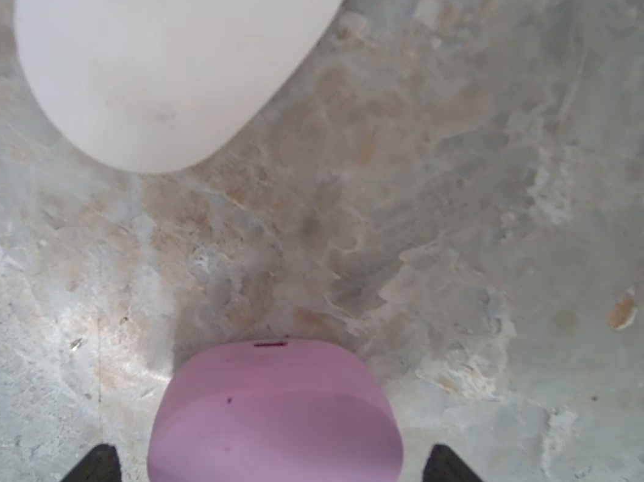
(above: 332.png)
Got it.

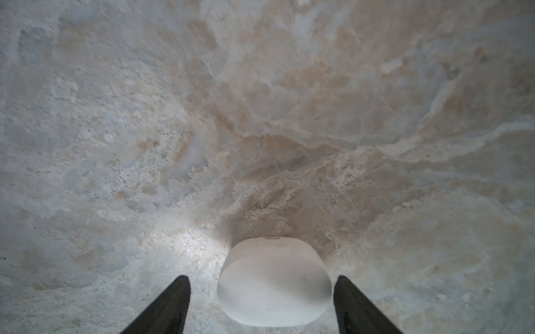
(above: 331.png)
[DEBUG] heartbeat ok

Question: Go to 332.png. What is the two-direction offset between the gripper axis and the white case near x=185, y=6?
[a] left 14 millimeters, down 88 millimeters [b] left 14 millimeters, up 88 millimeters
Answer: b

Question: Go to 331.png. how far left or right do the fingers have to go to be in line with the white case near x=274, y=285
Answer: Right 7 millimeters.

